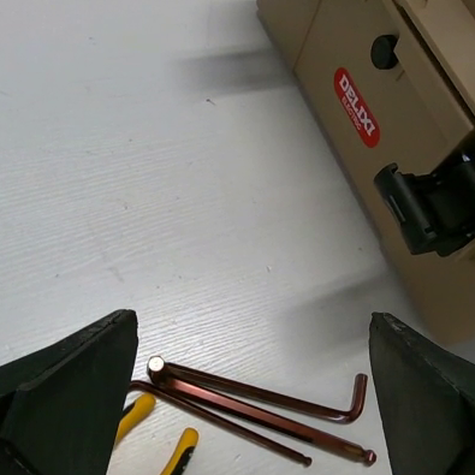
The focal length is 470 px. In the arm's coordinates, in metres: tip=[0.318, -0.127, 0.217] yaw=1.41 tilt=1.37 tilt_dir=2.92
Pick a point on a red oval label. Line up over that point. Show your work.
Red oval label: pixel (357, 107)
Spot straight below the gripper: (182, 424)
Offset right in the image ≈ 0.114 m
Offset up in the image ≈ 0.242 m
Image right, in the arm's axes = (cos(yaw), sin(yaw)) = (cos(1.41), sin(1.41)) = (0.160, 0.987)
Image up, in the arm's axes = (-sin(yaw), cos(yaw)) = (-0.987, 0.160)
Move = offset right × image right + offset up × image up = 0.114 × (0.160, 0.987) + 0.242 × (-0.987, 0.160) = (-0.221, 0.151) m
Goal = tip + move = (0.318, -0.127) + (-0.221, 0.151) = (0.097, 0.024) m
Distance to move = √((-0.221)² + 0.151²) = 0.268 m
Already lined up (within 0.02 m)? 0.268 ≥ 0.02, so no
